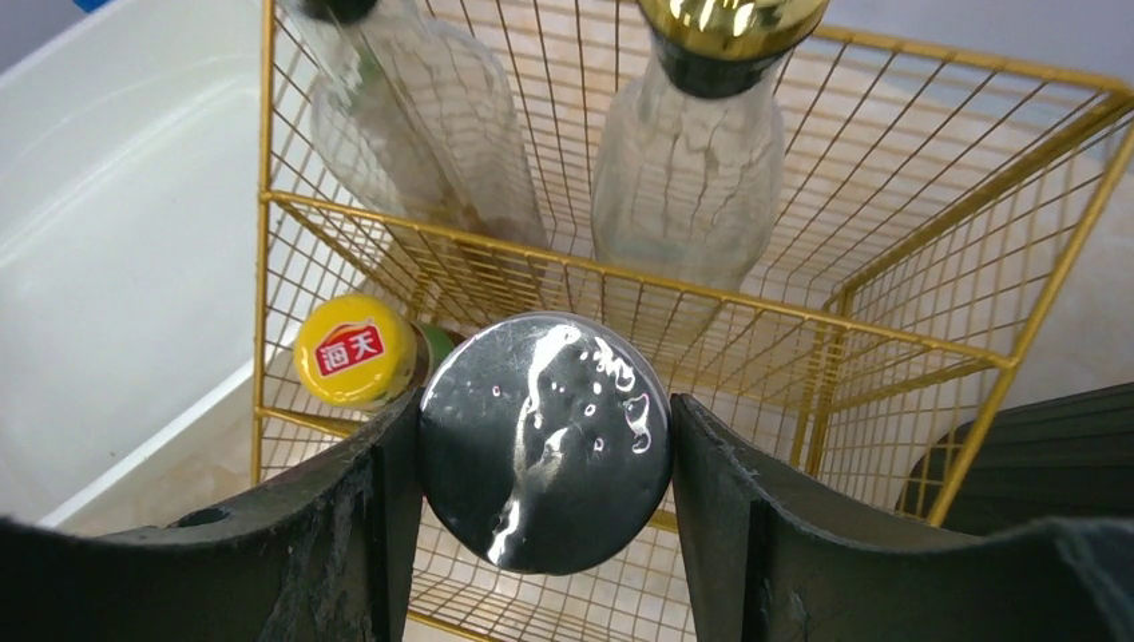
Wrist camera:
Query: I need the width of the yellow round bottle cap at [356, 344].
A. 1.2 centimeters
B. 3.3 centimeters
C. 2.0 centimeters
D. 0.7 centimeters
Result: B
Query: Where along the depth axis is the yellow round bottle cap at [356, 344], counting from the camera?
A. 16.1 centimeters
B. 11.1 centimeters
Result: A
